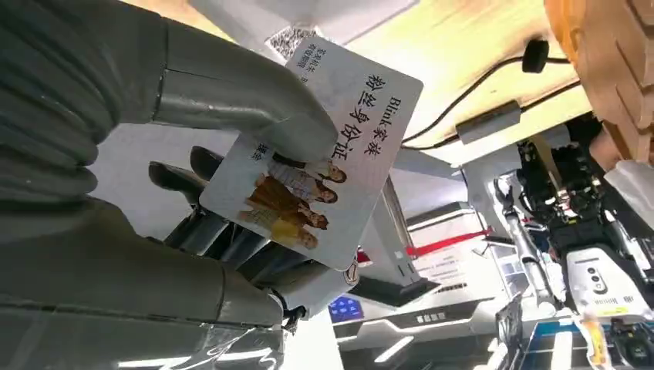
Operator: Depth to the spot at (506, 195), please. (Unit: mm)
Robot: roughly 2030 millimetres
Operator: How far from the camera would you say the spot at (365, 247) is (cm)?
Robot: roughly 138 centimetres
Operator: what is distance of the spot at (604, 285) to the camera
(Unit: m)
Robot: roughly 1.58 metres
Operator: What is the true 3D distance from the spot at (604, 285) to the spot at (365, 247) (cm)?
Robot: roughly 120 centimetres
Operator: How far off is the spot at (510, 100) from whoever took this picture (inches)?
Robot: roughly 15 inches
